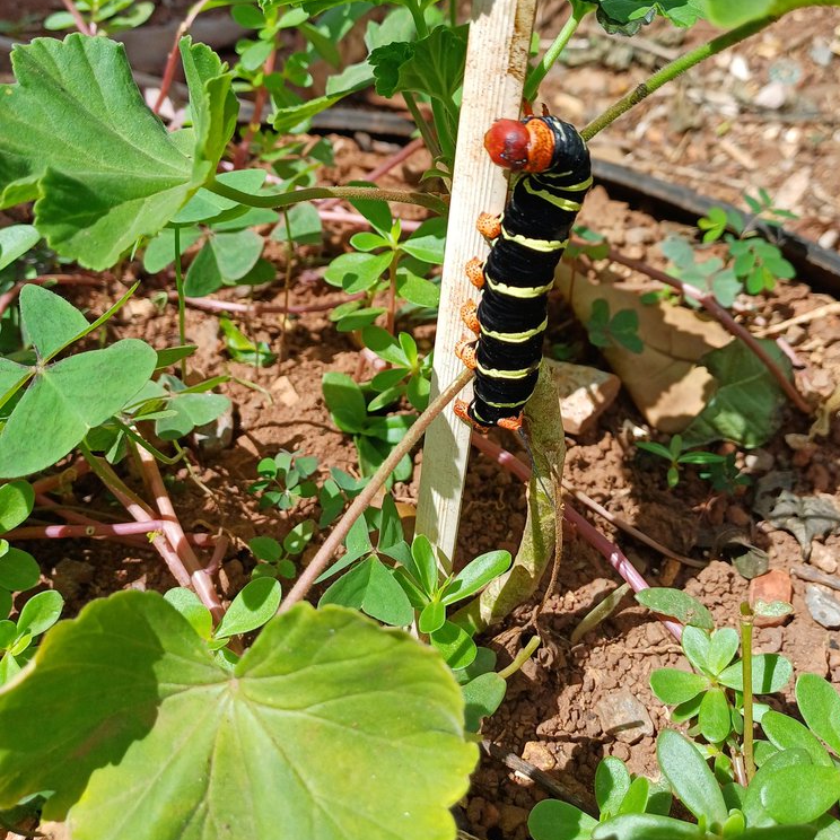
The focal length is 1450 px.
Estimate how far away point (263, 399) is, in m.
0.587
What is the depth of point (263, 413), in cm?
58.0
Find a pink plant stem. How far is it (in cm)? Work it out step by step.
Pixel: (577, 526)
Opposite edges: (474, 431), (680, 627)
Apparent span = √((680 − 474)² + (627 − 431)²) = 284 px
Actual span ≈ 9.9 cm
Distance from the camera = focal length × actual span / apparent span = 1450 × 9.9 / 284 = 50.5 cm
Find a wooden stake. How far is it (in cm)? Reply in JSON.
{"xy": [475, 193], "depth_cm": 42.2}
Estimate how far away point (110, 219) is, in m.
0.387
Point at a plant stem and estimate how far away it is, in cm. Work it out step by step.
Pixel: (370, 496)
Opposite edges: (278, 612), (465, 370)
Apparent span = √((465 − 278)² + (612 − 370)²) = 306 px
Actual span ≈ 8.7 cm
Distance from the camera = focal length × actual span / apparent span = 1450 × 8.7 / 306 = 41.2 cm
